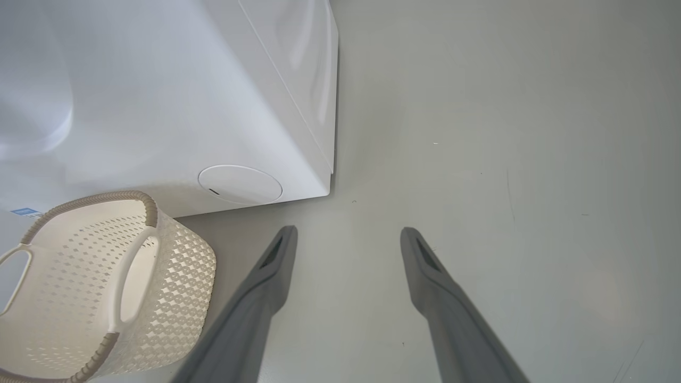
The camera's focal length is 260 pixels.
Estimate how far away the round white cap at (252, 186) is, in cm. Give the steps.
Physical span ≈ 10.4 cm
Edges: (198, 178), (282, 191)
Span in the image = √((282 - 198)² + (191 - 178)²) = 85 px
Distance = focal length × physical span / span in the image = 260 × 10.4 / 85 = 31.8 cm
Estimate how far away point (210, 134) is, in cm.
25.1
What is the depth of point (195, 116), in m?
0.23
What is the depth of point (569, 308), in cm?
24.0
